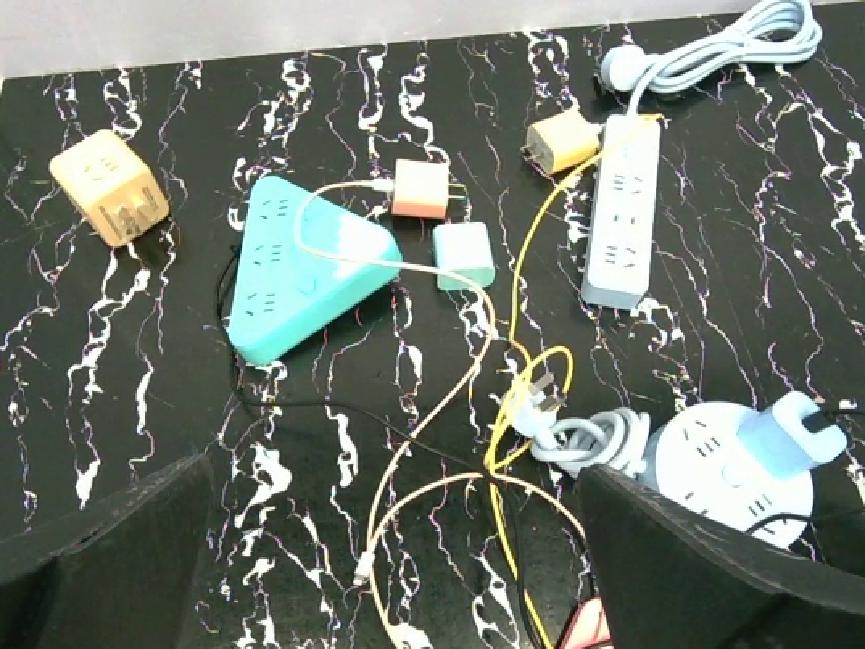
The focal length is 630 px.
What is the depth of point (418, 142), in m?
0.544
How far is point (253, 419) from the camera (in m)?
0.442
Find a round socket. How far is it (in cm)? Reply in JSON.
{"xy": [735, 459], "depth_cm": 39.5}
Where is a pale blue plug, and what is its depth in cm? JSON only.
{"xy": [793, 432], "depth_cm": 35.9}
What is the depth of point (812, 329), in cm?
46.6
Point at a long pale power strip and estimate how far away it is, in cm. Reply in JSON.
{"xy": [622, 210], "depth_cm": 47.8}
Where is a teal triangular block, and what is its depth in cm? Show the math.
Location: (300, 276)
Opposite edges: (259, 366), (337, 205)
Size in the image = √((337 − 259)² + (366 − 205)²) = 179 px
True size ≈ 13.0 cm
Depth = focal length × true size / size in the image = 630 × 13.0 / 179 = 45.8 cm
